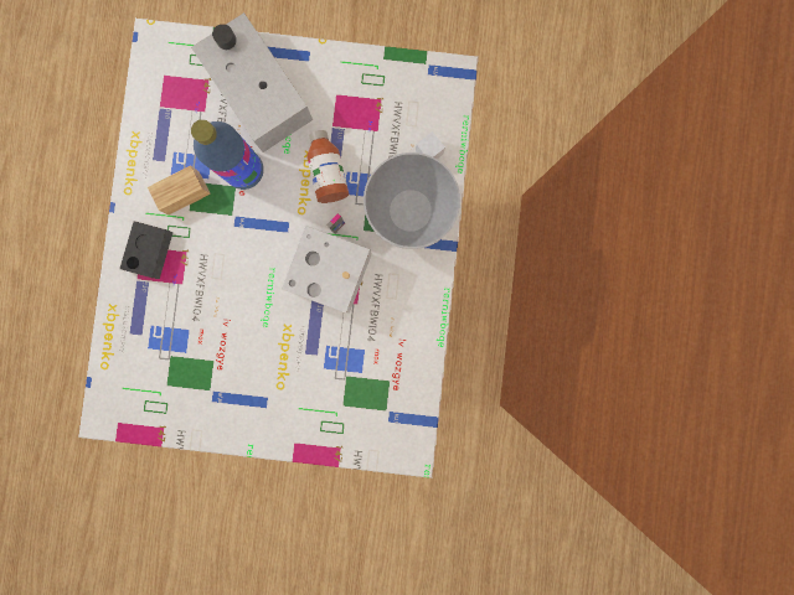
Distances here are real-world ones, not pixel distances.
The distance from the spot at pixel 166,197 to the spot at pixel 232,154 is 6.7 inches.
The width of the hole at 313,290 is 0.9 inches.
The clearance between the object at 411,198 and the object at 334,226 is 1.5 inches.
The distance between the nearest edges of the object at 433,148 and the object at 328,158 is 4.9 inches.
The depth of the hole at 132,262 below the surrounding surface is 0.9 inches.
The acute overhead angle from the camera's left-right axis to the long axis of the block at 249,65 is 56°.
